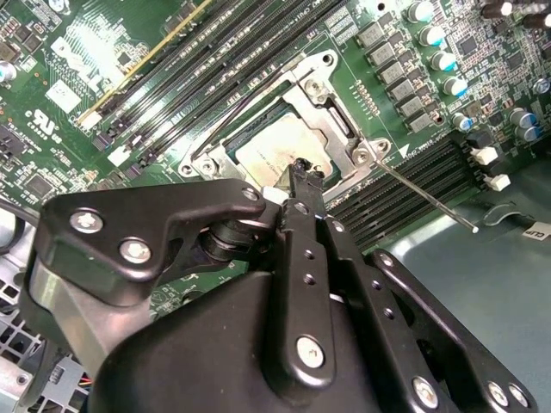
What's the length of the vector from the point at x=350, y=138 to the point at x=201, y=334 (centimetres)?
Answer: 14.3
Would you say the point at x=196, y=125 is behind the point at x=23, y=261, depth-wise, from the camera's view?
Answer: No.
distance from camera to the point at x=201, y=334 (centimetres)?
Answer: 6.6
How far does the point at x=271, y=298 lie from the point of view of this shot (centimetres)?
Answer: 8.0
